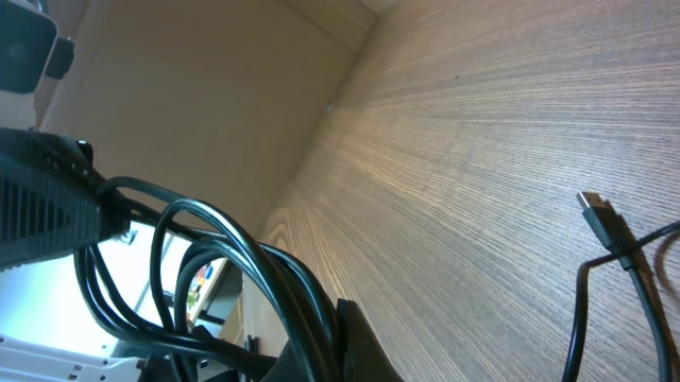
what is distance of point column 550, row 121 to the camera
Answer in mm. approx. 260 mm
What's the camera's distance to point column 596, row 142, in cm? approx. 22.0 cm
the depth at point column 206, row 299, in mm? approx. 2178 mm
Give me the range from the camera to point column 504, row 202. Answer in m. approx. 0.266 m
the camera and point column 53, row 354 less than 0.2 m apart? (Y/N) N
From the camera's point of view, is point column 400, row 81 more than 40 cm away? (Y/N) Y
